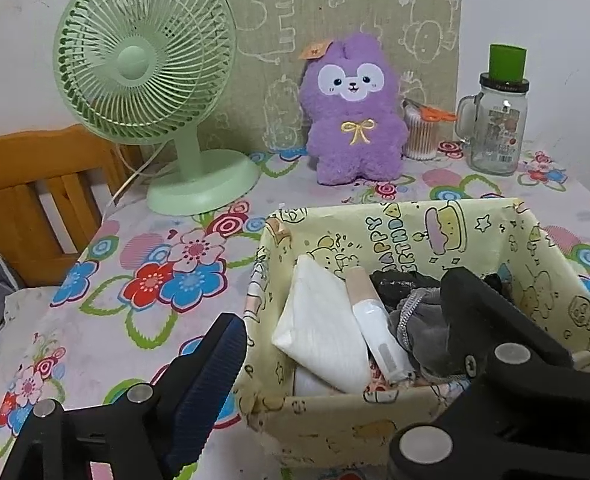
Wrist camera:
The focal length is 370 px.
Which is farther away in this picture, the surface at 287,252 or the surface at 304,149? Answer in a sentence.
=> It's the surface at 304,149.
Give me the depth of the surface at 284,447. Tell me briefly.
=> Around 6.3 inches.
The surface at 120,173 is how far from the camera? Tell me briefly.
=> Estimated at 23.7 inches.
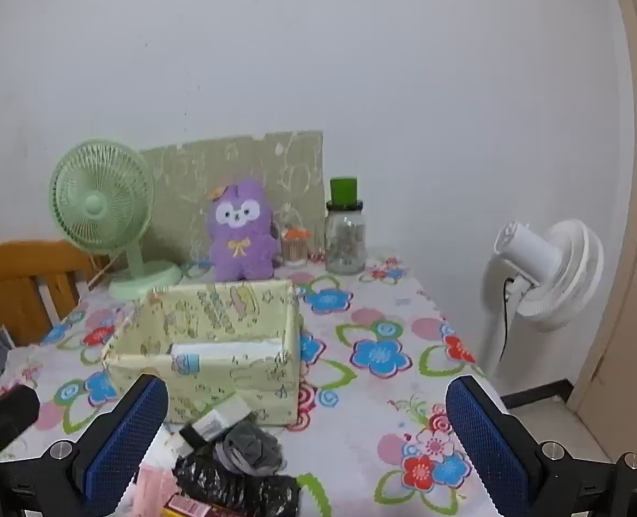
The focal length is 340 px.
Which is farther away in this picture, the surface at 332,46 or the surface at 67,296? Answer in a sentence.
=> It's the surface at 67,296.
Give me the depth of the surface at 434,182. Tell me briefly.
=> Around 29.9 inches.
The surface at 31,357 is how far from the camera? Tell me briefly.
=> Estimated at 15.8 inches.
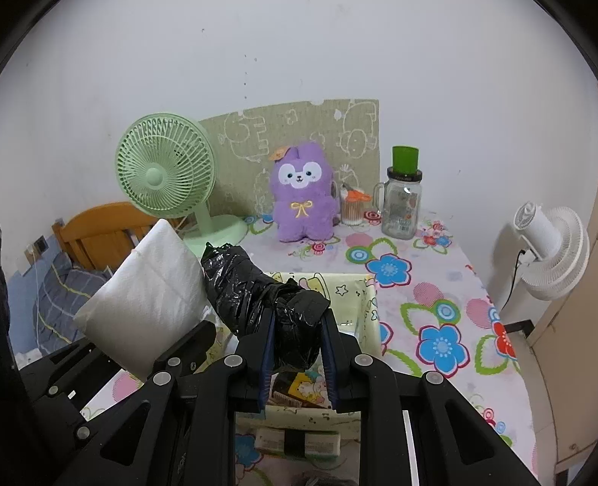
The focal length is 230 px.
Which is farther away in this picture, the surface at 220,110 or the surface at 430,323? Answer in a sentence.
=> It's the surface at 220,110.
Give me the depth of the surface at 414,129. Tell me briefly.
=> Around 18.0 inches.
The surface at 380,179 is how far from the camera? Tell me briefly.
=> Estimated at 21.2 inches.
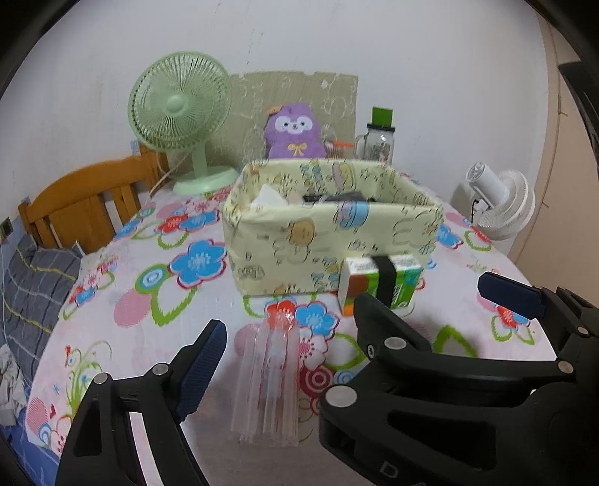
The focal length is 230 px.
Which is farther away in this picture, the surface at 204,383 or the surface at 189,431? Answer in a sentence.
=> It's the surface at 189,431.
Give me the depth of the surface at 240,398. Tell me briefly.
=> Around 5.7 inches.
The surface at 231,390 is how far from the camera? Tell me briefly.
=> Estimated at 6.0 inches.
